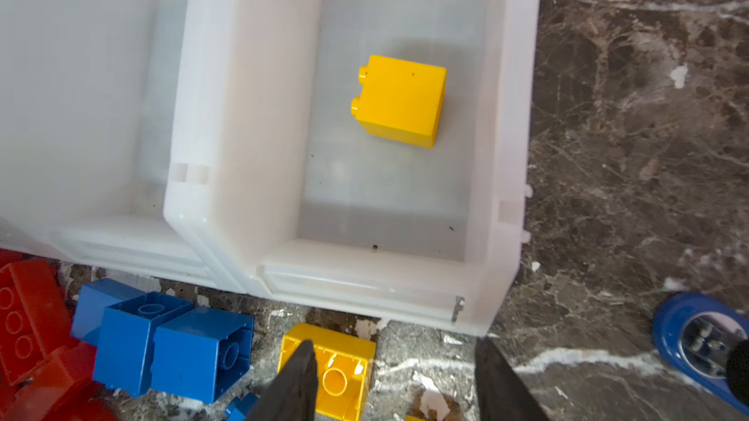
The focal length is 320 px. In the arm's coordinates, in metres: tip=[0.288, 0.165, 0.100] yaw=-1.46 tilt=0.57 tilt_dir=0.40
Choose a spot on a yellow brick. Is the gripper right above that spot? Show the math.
Yellow brick: at (334, 378)
Spot straight below the gripper: (412, 302)
Error right in the picture ≈ -0.044 m
Error up in the picture ≈ -0.044 m
Picture right, in the arm's axes = (cos(yaw), sin(yaw)) = (cos(-1.46), sin(-1.46)) = (0.111, -0.994)
Picture up, in the arm's axes = (-sin(yaw), cos(yaw)) = (0.994, 0.111)
Move = error right × picture right + error up × picture up = -0.044 × (0.111, -0.994) + (-0.044) × (0.994, 0.111) = (-0.049, 0.039) m
Goal = tip + move = (0.288, 0.165) + (-0.049, 0.039) = (0.239, 0.204) m
Length of the move = √((-0.049)² + 0.039²) = 0.063 m
Lined up (within 0.02 m)? 0.063 ≥ 0.02, so no
